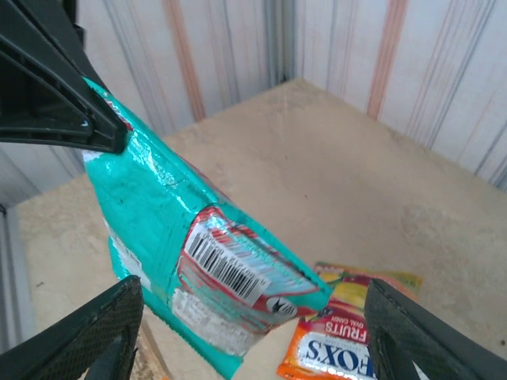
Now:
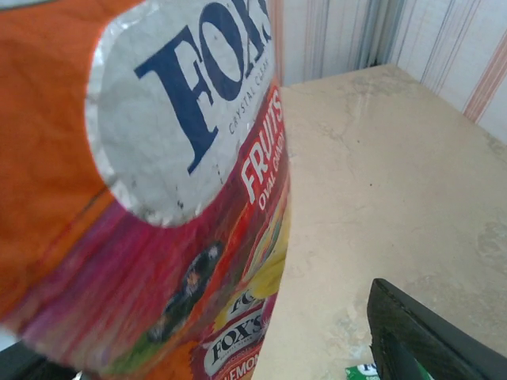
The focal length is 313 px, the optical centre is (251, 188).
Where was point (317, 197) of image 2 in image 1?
[262, 220]
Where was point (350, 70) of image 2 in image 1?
[264, 89]
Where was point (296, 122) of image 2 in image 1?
[227, 151]
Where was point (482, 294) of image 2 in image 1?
[414, 270]
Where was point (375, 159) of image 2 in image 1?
[304, 171]
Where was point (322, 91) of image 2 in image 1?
[243, 115]
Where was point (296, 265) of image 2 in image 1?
hidden
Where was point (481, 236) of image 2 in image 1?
[403, 220]
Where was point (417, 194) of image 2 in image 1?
[345, 195]
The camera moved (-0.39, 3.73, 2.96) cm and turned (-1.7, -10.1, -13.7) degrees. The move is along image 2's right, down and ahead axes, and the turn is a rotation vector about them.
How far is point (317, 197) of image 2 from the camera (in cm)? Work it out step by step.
Same point in image 1: (262, 220)
Lens distortion: small
Corrected for the turn = (262, 220) rotated by (1.7, 10.1, 13.7) degrees = (311, 220)
Parallax in y = 220 - 197 = 23 px
Pixels from centre = 220 - 188 = 32 px
Depth = (focal length · move down - pixels from centre · move ahead) / parallax = (313 · 3.73 - 32 · 2.96) / 23 = (1167.49 - 94.72) / 23 = 1072.77 / 23 = 46.6 cm
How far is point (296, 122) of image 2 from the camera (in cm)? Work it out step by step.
Same point in image 1: (227, 151)
Lens distortion: small
Corrected for the turn = (227, 151) rotated by (1.7, 10.1, 13.7) degrees = (292, 143)
Parallax in y = 143 - 122 = 21 px
Pixels from centre = 143 - 188 = -45 px
Depth = (focal length · move down - pixels from centre · move ahead) / parallax = (313 · 3.73 - (-45) · 2.96) / 21 = (1167.49 - (-133.2)) / 21 = 1300.69 / 21 = 61.9 cm
